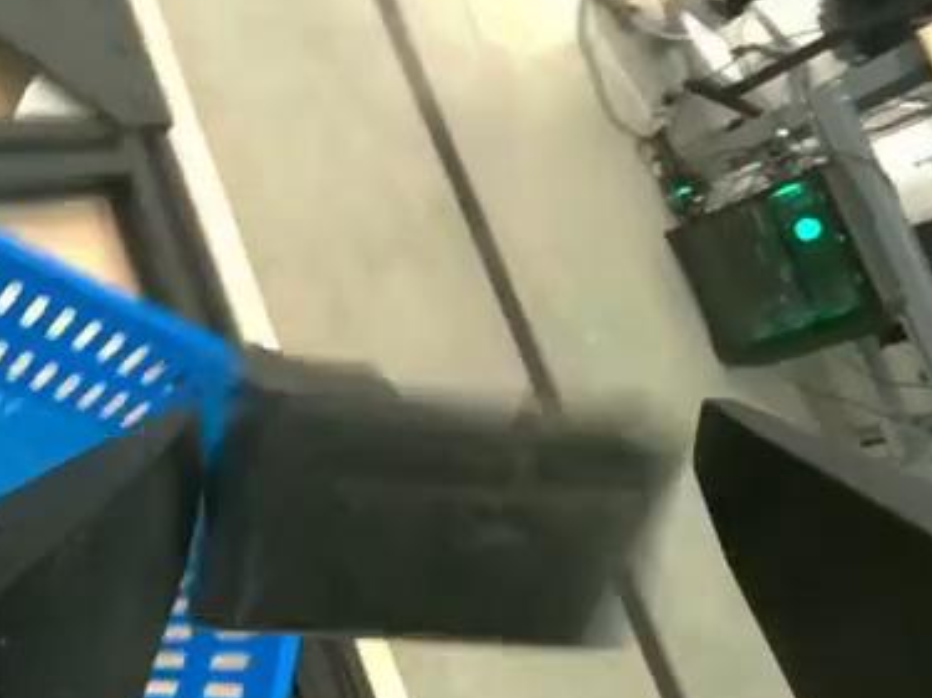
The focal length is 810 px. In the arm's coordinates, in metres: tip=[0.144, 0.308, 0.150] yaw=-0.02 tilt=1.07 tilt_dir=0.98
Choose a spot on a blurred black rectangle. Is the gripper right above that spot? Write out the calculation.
Blurred black rectangle: pixel (431, 517)
Where the gripper would land: (462, 437)
Error right in the image ≈ -0.012 m
Error up in the image ≈ -0.014 m
Image right, in the arm's axes = (cos(yaw), sin(yaw)) = (cos(-0.02), sin(-0.02)) = (1.000, -0.020)
Image up, in the arm's axes = (-sin(yaw), cos(yaw)) = (0.020, 1.000)
Move = error right × image right + error up × image up = -0.012 × (1.000, -0.020) + (-0.014) × (0.020, 1.000) = (-0.012, -0.014) m
Goal = tip + move = (0.144, 0.308) + (-0.012, -0.014) = (0.132, 0.294) m
Length of the move = √((-0.012)² + (-0.014)²) = 0.018 m
Lined up (within 0.02 m)? 0.018 < 0.02, so yes
